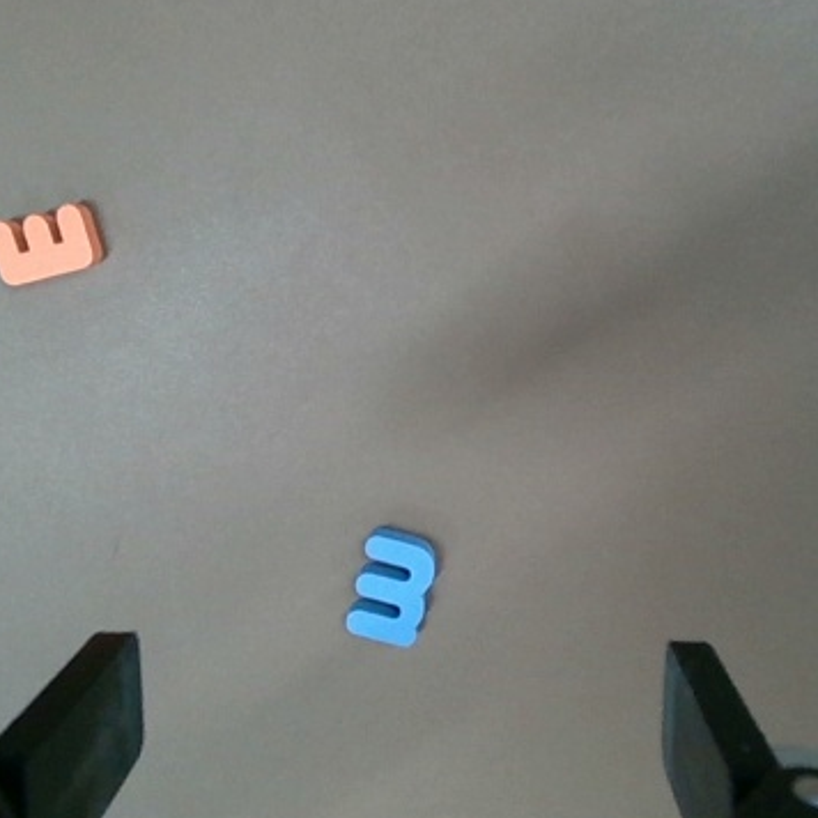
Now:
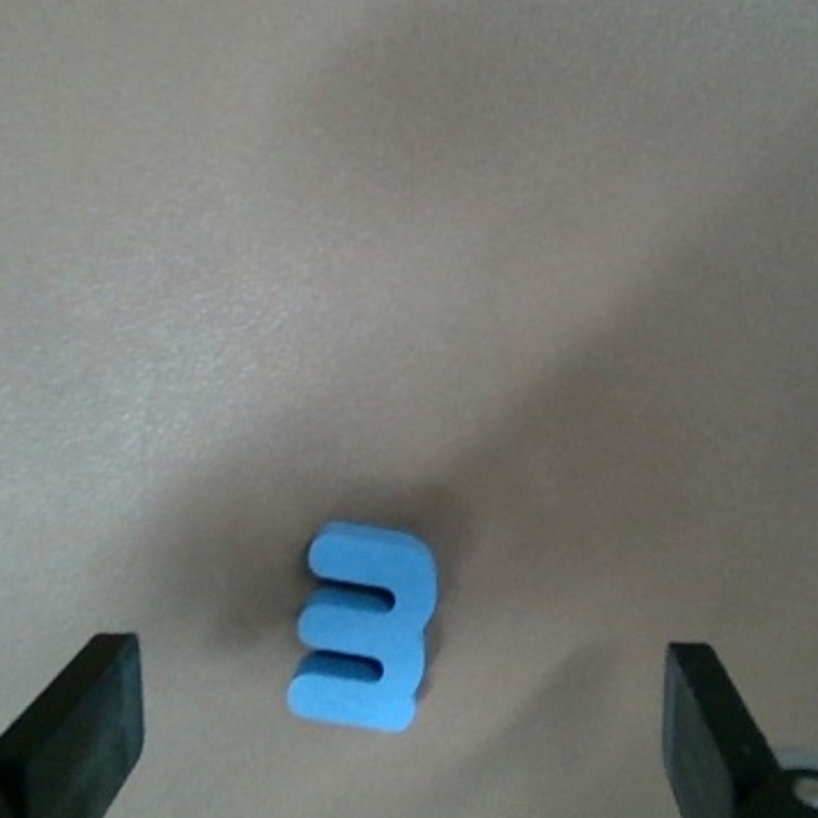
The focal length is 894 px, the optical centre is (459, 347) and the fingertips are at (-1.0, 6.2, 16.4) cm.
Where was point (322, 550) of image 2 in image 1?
[371, 544]
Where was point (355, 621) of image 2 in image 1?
[387, 584]
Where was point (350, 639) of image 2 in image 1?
[383, 594]
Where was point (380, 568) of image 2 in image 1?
[403, 557]
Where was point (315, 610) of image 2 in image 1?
[366, 576]
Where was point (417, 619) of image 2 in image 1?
[421, 587]
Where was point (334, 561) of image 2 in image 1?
[378, 551]
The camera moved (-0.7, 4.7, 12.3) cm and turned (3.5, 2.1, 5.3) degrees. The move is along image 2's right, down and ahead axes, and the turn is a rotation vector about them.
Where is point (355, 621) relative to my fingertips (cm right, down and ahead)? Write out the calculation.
Match in image 1: (387, 584)
Lens distortion: small, but the parallax is too slight for a reliable depth
Estimated depth ≈ 16.5 cm
Right of the camera = (x - centre x) * depth / focal length = (355 - 459) * 16.5 / 894 = -1.9 cm
Down from the camera = (y - centre y) * depth / focal length = (621 - 347) * 16.5 / 894 = 5.1 cm
Offset = (right, down, depth) - fingertips = (-1.9, 5.1, 16.5) - (-1.0, 6.2, 16.4) = (-0.9, -1.1, 0.1) cm
Between the fingers? maybe
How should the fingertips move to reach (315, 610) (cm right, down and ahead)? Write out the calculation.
Match in image 1: (366, 576)
Lens distortion: small
Without the rotation = (366, 576) rotated by (-3.5, -2.1, -5.3) degrees = (355, 646)
Shift in x = 355 - 315 = 40 px
Pixels from centre = 355 - 459 = -104 px
Depth = (focal length * move right - pixels from centre * move ahead) / shift = (894 * (-0.7) - (-104) * 12.3) / 40 = (-625.8 - (-1279.2)) / 40 = 653.4 / 40 = 16.3 cm
Right of the camera = (x - centre x) * depth / focal length = (315 - 459) * 16.3 / 894 = -2.6 cm
Down from the camera = (y - centre y) * depth / focal length = (610 - 347) * 16.3 / 894 = 4.8 cm
Offset = (right, down, depth) - fingertips = (-2.6, 4.8, 16.3) - (-1.0, 6.2, 16.4) = (-1.6, -1.4, -0.1) cm
Between the fingers? maybe
